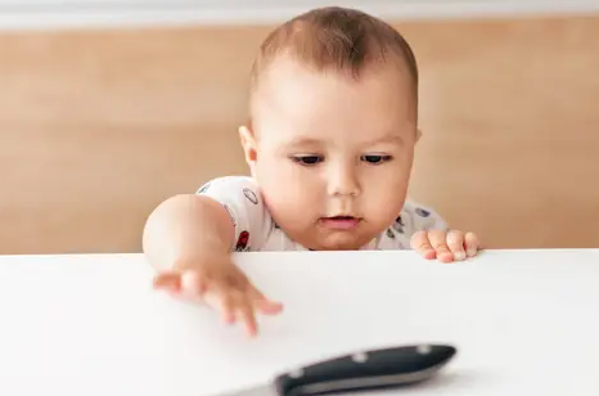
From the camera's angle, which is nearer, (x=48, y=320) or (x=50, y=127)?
(x=48, y=320)

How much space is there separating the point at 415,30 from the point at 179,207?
3.15 ft

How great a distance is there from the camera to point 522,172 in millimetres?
1743

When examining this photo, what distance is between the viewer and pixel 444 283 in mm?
596

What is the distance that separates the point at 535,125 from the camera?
1716 mm

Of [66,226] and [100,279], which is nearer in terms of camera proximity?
[100,279]

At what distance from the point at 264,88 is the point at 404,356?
1.91ft

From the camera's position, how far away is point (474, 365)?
0.50 m

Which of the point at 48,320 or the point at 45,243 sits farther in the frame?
the point at 45,243

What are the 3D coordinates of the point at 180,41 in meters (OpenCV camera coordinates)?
(-0.21, -0.27, 1.68)

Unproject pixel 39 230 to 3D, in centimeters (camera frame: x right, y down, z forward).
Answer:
(-49, 6, 181)

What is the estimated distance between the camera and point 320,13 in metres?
1.02

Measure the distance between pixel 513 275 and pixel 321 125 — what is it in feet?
1.24

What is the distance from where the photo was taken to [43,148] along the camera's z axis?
1.77m

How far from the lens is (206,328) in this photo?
1.78 ft

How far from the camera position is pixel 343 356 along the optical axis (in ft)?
1.56

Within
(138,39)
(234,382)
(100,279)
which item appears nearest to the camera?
(234,382)

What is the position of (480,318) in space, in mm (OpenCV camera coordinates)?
(106, 70, 556)

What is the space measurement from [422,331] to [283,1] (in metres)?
1.18

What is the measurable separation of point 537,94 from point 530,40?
0.10 metres

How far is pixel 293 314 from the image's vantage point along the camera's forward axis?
56 centimetres

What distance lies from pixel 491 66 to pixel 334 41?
0.76 m

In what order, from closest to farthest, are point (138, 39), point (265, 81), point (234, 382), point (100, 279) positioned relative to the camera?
point (234, 382) < point (100, 279) < point (265, 81) < point (138, 39)
